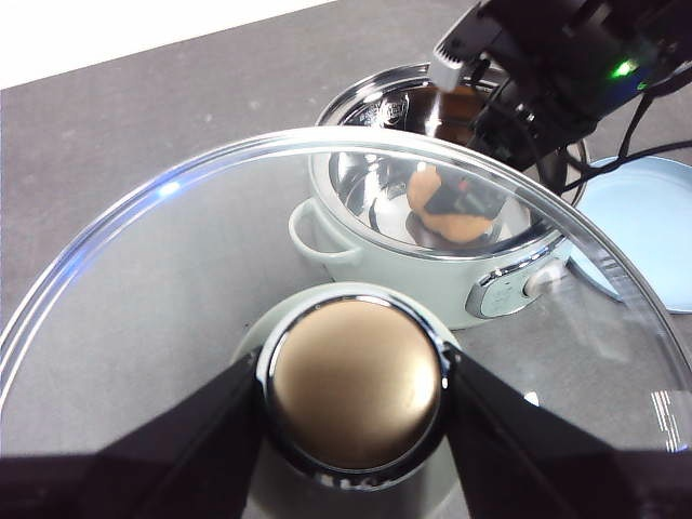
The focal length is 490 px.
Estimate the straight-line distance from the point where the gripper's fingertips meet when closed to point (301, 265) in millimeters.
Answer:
398

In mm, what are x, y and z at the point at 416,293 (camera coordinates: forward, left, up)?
(398, -51, -27)

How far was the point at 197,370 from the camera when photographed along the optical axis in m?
0.468

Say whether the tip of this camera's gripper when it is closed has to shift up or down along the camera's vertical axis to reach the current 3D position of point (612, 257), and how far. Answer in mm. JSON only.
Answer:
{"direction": "up", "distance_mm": 28}

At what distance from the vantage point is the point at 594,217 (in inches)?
20.91

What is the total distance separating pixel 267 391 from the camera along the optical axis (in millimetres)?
107

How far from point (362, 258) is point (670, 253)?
332 mm

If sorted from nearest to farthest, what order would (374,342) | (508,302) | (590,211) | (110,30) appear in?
1. (374,342)
2. (508,302)
3. (590,211)
4. (110,30)

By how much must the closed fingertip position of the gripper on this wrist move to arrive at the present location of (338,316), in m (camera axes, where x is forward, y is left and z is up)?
(-0.022, 0.003, 0.014)

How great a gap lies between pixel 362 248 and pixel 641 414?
10.99 inches

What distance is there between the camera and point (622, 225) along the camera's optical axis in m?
0.523

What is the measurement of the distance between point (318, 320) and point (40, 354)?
48.7 cm

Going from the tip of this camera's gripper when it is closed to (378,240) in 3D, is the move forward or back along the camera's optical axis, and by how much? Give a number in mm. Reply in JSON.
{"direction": "forward", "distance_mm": 236}

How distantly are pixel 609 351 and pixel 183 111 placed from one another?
601 mm

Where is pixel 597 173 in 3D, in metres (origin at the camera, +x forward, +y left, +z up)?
(0.422, -0.208, 0.074)

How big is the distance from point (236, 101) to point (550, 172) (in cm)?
45.3

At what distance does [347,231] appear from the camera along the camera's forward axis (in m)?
0.385

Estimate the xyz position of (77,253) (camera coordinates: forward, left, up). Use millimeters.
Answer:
(148, 83, 2)

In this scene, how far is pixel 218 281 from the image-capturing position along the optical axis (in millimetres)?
522

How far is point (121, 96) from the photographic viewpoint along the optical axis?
71.4 cm

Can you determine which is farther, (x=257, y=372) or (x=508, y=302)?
(x=508, y=302)

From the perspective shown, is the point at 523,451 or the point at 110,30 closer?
the point at 523,451

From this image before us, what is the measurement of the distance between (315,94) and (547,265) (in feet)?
1.414

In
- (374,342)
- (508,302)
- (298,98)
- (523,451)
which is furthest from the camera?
(298,98)

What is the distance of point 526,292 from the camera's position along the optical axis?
0.401 metres

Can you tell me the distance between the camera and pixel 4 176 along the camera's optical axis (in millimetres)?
637
